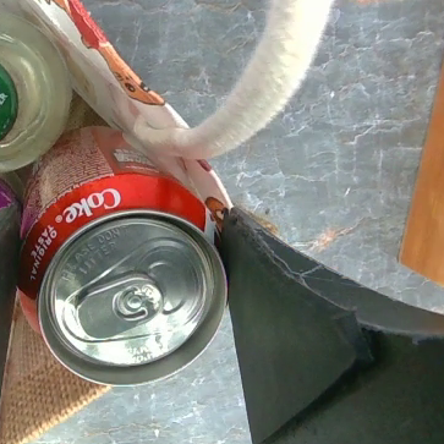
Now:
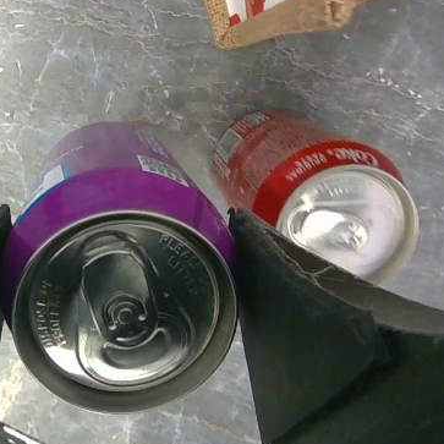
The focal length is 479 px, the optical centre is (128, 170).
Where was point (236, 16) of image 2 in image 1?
hidden
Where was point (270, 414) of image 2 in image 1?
on the gripper
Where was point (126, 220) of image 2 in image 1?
moved
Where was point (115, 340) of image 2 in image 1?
moved
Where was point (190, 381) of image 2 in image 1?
moved
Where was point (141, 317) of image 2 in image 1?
moved
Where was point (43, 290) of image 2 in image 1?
moved
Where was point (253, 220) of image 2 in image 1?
on the gripper
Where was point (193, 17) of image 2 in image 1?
out of view
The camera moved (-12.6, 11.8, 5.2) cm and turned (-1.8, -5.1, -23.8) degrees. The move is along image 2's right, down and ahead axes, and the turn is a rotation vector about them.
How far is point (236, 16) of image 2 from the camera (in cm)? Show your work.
Same point in image 1: hidden, so can't triangulate
Depth ~ 25.2 cm
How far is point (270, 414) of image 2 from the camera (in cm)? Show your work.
Same point in image 1: it moves with the camera, so can't triangulate
Depth ~ 10.4 cm
